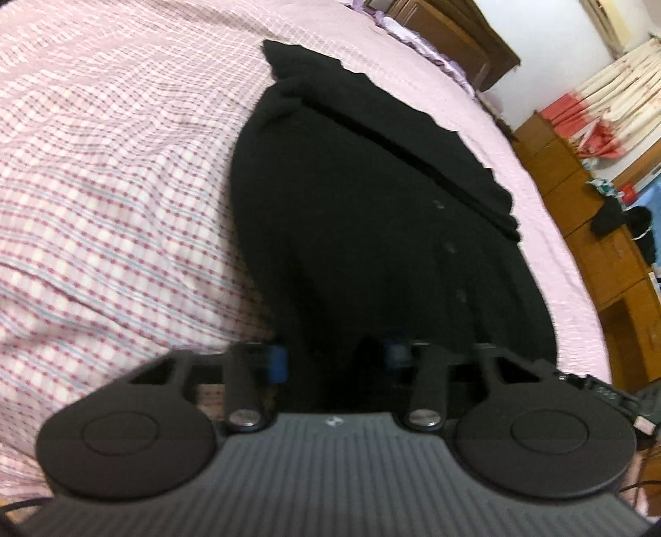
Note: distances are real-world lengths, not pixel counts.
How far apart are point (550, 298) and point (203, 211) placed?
515mm

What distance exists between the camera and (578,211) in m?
1.54

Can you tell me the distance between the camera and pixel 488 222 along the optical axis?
0.39m

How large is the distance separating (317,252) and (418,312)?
7.5 cm

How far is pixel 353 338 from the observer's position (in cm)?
14.8

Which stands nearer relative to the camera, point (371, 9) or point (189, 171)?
point (189, 171)

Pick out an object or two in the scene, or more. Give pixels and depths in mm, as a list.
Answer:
- pink checked bed (115, 165): 126 mm

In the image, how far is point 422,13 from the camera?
1480 mm

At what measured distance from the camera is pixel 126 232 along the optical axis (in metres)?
0.12

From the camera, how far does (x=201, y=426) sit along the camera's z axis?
0.06 metres

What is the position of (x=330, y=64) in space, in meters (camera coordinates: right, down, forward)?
(-0.005, -0.279, 0.383)

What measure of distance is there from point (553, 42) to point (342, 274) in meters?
2.74

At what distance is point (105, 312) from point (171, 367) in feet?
0.16

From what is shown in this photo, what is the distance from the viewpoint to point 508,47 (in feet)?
5.26

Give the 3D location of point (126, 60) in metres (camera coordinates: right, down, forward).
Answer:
(-0.177, -0.169, 0.178)

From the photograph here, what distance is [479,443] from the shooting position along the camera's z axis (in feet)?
0.16

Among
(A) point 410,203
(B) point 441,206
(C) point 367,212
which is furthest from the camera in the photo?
(B) point 441,206

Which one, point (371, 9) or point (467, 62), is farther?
point (467, 62)
